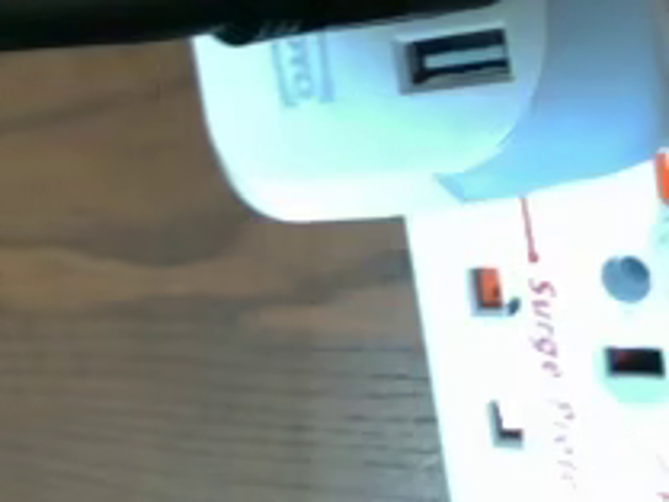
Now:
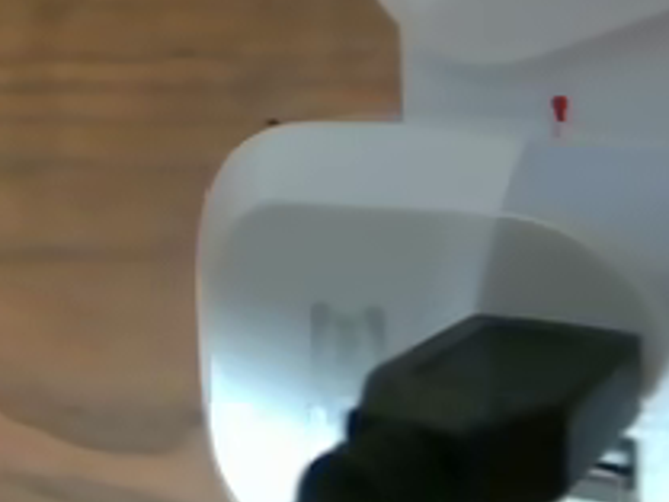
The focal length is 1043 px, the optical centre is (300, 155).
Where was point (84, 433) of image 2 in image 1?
[151, 253]
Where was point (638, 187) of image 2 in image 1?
out of view
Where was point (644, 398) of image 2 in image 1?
out of view
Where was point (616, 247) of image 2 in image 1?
out of view
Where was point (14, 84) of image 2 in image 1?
out of view
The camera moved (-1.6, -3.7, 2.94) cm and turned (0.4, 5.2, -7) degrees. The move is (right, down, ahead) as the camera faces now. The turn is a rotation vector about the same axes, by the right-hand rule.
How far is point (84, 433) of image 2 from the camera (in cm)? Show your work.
Match in image 1: (151, 253)
Lens distortion: small
With the camera's turn undone = (151, 253) rotated by (-0.4, -5.2, 7) degrees = (41, 237)
Disparity in y = 237 − 433 = -196 px
Pixels from centre = 237 − 155 = 82 px
Depth = (focal length × move down − pixels from centre × move ahead) ÷ disparity = (1043 × (-3.7) − 82 × 2.94) ÷ (-196) = (-3859.1 − 241.08) ÷ (-196) = -4100.18 ÷ (-196) = 20.9 cm
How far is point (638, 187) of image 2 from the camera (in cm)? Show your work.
Match in image 1: out of view, so can't triangulate
Depth by eye ≈ 9.6 cm
